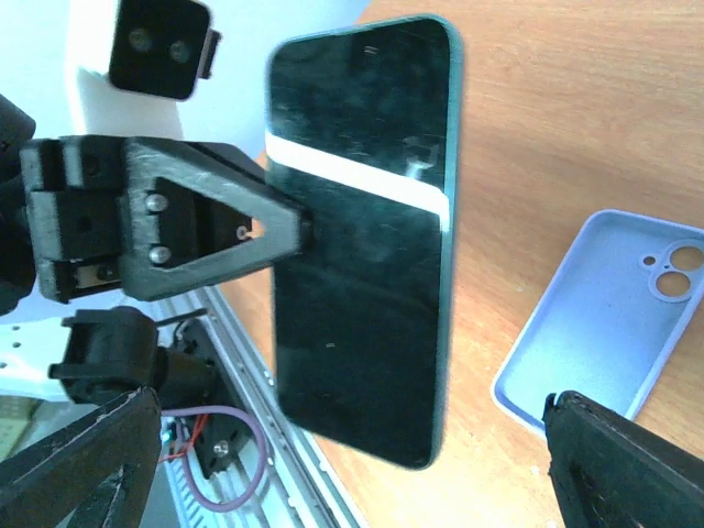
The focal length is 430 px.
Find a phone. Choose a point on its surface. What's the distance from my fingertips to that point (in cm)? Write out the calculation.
Where the fingertips would meet: pixel (351, 414), depth ~ 9.5 cm
Phone: pixel (363, 127), depth ~ 13.5 cm
Forward = object depth - fingertip depth = 13.5 - 9.5 = 4.0 cm
Right of the fingertips ~ 0.4 cm
Down from the fingertips ~ -7.6 cm
Total distance = sqrt(forward**2 + right**2 + down**2) = sqrt(4.0**2 + 0.4**2 + (-7.6)**2) = 8.6 cm
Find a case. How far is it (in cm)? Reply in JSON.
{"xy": [600, 336], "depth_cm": 26.4}
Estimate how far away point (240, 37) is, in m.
0.61
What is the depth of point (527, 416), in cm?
27.0
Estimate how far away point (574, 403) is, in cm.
8.4
